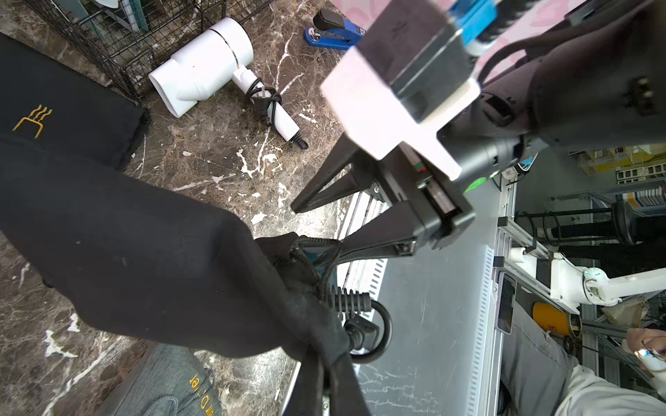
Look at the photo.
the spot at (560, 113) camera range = 0.117 meters.
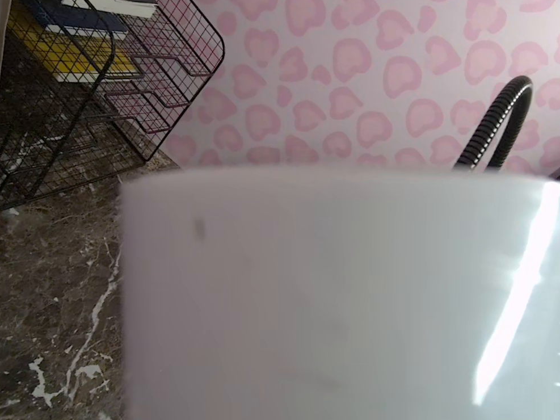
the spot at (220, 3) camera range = 0.721 meters.
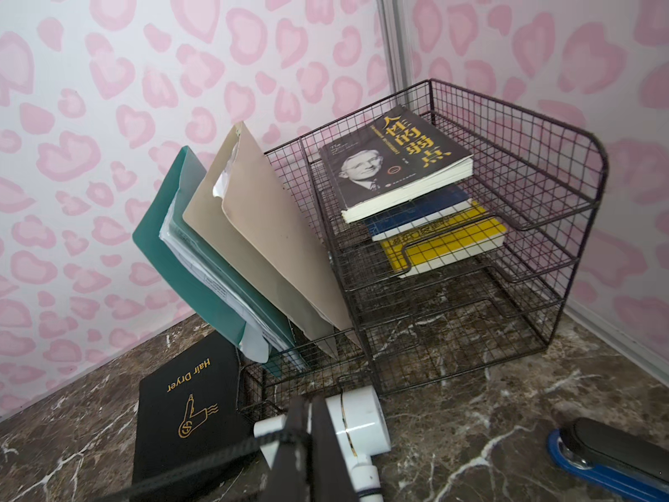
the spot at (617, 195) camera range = 0.355 meters.
